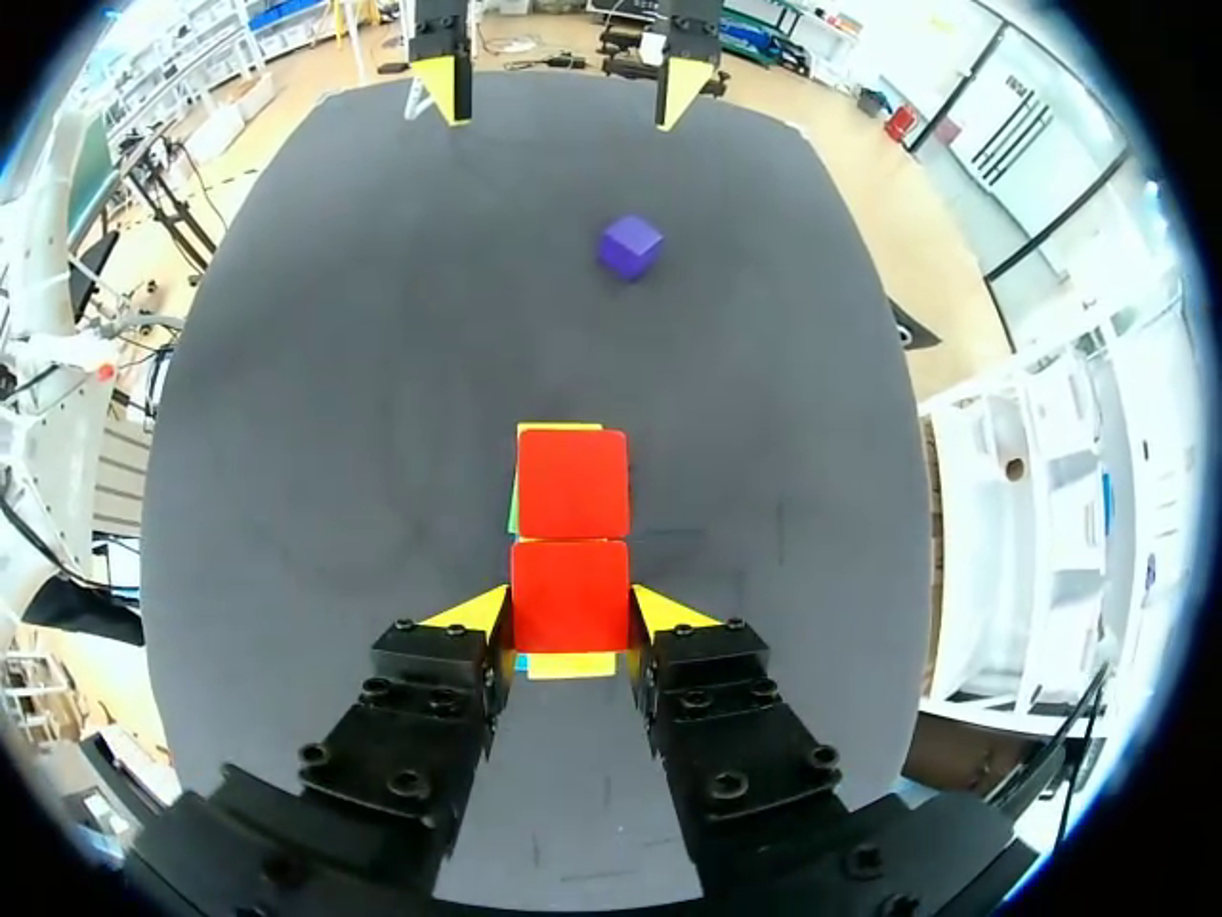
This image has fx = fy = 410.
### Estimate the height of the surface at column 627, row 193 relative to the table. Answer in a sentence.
Measured up from the table, the surface at column 627, row 193 is at 0mm.

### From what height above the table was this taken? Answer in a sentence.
The camera is 226mm above the table.

